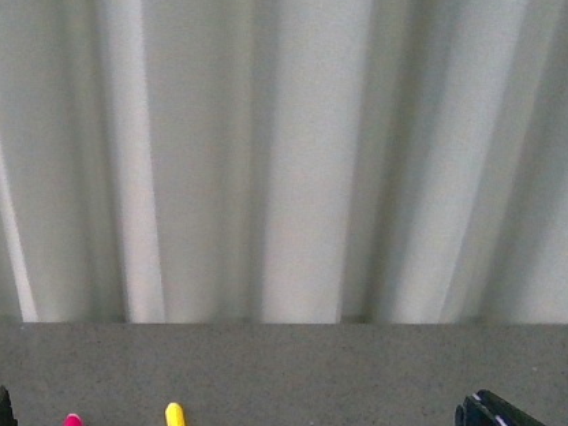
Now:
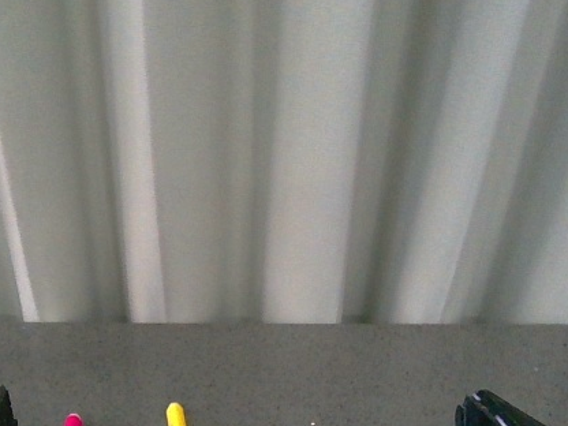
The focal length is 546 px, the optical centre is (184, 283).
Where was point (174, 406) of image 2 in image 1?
[173, 406]
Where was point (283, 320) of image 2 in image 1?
[282, 320]
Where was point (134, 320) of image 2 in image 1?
[133, 320]
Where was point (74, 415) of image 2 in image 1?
[73, 415]
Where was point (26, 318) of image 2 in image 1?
[25, 319]
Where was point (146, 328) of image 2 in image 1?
[145, 328]
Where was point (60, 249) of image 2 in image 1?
[59, 249]
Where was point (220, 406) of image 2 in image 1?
[219, 406]
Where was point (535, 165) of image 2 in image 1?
[534, 165]
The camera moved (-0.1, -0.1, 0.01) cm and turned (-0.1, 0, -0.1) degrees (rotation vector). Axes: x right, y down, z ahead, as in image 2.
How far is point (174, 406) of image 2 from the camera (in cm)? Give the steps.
Match in image 1: (173, 406)
Lens distortion: small
Corrected for the turn = (173, 406) rotated by (0.1, 0, 0.1) degrees = (173, 405)
Disparity in x = 173 − 174 = -1 px, too small to triangulate
Estimated depth ≈ 50.6 cm
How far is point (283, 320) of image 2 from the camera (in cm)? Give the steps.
Match in image 1: (282, 320)
Lens distortion: small
Corrected for the turn = (282, 320) rotated by (0.1, 0, 0.1) degrees = (282, 319)
Disparity in x = 282 − 283 = -1 px, too small to triangulate
Estimated depth ≈ 65.2 cm
